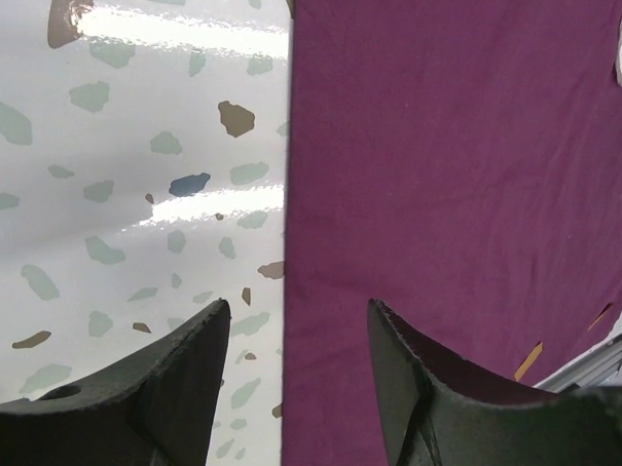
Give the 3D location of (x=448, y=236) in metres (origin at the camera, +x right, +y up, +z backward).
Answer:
(0.107, -0.003, -0.308)

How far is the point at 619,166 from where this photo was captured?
0.438m

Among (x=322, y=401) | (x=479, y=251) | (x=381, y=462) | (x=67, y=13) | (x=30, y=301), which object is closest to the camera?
(x=67, y=13)

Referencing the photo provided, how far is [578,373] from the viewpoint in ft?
2.095

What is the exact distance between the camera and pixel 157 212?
0.185 m

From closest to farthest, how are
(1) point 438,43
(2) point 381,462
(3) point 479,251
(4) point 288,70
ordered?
(4) point 288,70 < (1) point 438,43 < (3) point 479,251 < (2) point 381,462

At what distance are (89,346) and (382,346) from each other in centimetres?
14.7

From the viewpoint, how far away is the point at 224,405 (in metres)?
0.249

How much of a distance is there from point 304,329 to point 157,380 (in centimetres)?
18.6

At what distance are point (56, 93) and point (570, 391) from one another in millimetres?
782

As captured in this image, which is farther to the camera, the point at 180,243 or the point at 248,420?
the point at 248,420

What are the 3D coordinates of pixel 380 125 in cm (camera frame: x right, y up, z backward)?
(4.1, 6.3, -23.3)

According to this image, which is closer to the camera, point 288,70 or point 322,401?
point 288,70

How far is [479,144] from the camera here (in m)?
0.289

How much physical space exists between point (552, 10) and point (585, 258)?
0.319m

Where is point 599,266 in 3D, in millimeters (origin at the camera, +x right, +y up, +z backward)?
(382, -44, -514)

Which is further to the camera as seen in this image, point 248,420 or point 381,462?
point 381,462

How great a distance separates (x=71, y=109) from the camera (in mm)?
154

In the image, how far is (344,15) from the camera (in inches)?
7.72

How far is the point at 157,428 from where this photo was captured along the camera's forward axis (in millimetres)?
79

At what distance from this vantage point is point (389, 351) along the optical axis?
0.347 ft

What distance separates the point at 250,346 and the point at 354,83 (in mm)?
163

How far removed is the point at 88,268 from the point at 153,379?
0.120m
